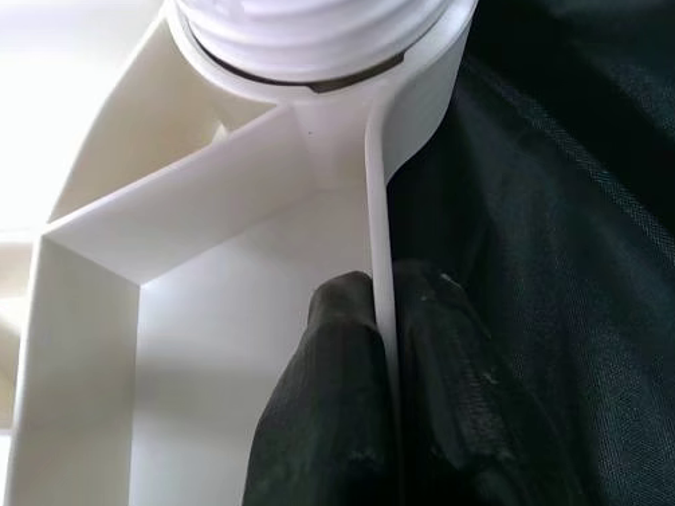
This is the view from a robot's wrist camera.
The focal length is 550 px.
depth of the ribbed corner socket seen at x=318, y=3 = 8.5 cm
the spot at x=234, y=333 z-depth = 13.3 cm
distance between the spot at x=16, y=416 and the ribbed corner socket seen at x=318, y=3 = 8.9 cm
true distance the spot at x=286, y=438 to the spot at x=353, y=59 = 6.6 cm
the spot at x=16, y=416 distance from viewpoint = 9.8 cm
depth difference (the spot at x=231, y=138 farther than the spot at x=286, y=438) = 4.9 cm
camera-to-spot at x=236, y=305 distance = 13.5 cm
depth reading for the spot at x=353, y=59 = 9.7 cm
